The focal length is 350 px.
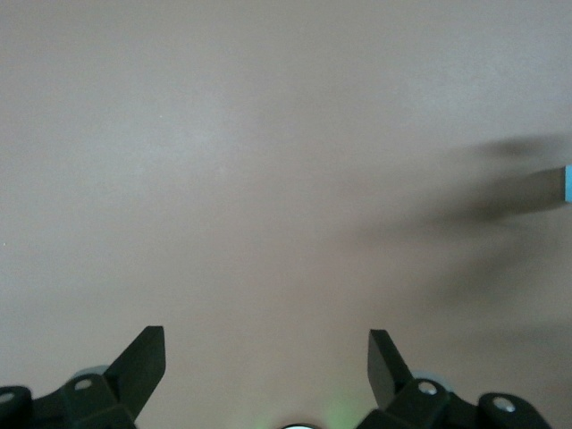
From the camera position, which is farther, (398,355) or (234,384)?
(234,384)

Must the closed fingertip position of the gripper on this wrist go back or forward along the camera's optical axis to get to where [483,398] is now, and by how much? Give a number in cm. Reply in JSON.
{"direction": "back", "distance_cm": 6.3}

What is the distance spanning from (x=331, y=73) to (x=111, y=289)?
1.830 feet

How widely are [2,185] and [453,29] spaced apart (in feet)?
2.71

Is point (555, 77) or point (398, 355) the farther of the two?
point (555, 77)

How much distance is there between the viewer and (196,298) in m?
0.65

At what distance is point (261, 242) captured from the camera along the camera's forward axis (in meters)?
0.63

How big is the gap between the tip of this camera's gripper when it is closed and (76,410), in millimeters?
85

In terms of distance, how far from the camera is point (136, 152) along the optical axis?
0.61 m

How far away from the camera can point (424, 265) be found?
62.8 cm

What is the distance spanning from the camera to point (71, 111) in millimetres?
596

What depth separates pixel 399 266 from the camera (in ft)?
2.06

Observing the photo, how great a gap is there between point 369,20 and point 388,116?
0.516ft

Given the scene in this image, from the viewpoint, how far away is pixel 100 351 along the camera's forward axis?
67.3cm

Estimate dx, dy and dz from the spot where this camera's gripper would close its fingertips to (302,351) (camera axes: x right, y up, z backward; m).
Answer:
(0.037, -0.193, -0.498)

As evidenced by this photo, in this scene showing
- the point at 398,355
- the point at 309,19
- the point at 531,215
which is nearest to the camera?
the point at 398,355

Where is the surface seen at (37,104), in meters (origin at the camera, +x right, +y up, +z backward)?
(-0.437, 0.198, -0.595)

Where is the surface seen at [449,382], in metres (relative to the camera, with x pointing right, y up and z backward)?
(0.310, -0.317, -0.665)

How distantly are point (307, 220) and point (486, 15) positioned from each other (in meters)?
0.44

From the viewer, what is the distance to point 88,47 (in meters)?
0.58

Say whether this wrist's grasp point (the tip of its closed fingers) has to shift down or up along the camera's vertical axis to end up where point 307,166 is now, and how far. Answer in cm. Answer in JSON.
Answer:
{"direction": "up", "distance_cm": 15.2}

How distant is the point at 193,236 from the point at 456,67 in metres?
0.54

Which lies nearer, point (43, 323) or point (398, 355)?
point (398, 355)

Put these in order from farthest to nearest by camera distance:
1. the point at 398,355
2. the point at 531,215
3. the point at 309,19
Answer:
1. the point at 531,215
2. the point at 309,19
3. the point at 398,355

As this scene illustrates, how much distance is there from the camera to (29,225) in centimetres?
63.3

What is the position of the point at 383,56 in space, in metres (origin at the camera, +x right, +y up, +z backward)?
(0.157, 0.267, -0.569)

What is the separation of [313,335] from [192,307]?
234mm
